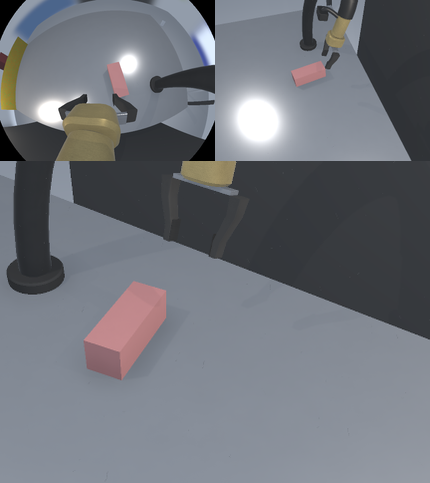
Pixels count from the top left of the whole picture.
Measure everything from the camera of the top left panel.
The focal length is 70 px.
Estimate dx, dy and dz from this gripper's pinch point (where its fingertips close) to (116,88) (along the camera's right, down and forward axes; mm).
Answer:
(56, -12, 102)

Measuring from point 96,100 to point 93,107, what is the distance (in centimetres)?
26.5

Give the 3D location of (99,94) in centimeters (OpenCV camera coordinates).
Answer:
(-3.6, 6.6, 32.7)

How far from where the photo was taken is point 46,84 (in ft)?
1.154

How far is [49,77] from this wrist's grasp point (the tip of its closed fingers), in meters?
0.409

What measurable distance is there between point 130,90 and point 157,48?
1.187 feet

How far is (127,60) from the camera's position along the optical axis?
14.06 inches

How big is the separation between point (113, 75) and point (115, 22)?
476mm

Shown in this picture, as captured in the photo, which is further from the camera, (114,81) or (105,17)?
(105,17)

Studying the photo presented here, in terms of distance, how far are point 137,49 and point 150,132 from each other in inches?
30.04

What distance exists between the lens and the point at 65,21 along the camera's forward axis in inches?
19.88

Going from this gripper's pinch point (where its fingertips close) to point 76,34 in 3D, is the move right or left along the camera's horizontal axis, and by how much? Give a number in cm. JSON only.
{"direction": "left", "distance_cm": 21.6}

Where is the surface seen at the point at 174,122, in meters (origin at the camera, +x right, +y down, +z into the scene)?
(1.323, 0.829, 0.766)

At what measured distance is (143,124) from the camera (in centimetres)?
28.2

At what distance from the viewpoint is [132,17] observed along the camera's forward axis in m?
0.462

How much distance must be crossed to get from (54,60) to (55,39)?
0.254 meters

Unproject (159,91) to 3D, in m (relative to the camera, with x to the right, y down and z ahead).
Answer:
(0.262, 0.055, 0.295)

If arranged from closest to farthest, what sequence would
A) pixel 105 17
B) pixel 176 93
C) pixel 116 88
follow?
pixel 116 88 < pixel 176 93 < pixel 105 17

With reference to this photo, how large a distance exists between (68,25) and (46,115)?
790mm

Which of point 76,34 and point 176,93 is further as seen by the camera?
point 76,34

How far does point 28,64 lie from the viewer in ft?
1.373

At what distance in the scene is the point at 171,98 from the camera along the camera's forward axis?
0.299 meters

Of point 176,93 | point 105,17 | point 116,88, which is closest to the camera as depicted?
point 116,88

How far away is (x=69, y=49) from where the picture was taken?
39.5cm

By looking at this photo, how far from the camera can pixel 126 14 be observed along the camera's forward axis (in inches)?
18.78

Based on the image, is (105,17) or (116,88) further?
(105,17)

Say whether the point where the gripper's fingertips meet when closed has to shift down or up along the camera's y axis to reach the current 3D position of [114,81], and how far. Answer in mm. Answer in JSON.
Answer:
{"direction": "up", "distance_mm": 39}
